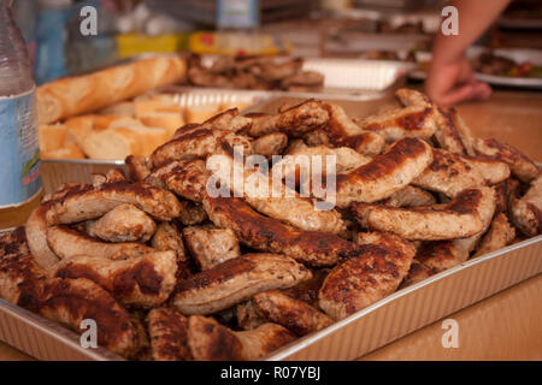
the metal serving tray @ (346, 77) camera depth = 138.7 cm
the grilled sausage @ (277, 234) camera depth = 74.3 cm
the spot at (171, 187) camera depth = 76.7 cm
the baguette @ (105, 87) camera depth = 119.6 cm
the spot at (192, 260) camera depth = 76.0 cm
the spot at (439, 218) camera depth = 77.1 cm
